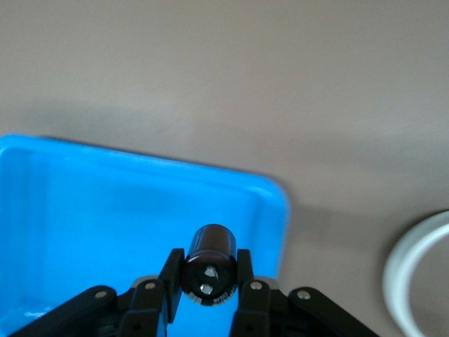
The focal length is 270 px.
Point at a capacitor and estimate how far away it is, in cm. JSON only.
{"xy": [209, 274], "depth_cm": 13.7}
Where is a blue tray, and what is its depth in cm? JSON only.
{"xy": [92, 215], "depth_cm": 32.3}
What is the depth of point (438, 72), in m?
0.257
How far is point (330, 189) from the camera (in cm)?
28.5
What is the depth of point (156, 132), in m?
0.300
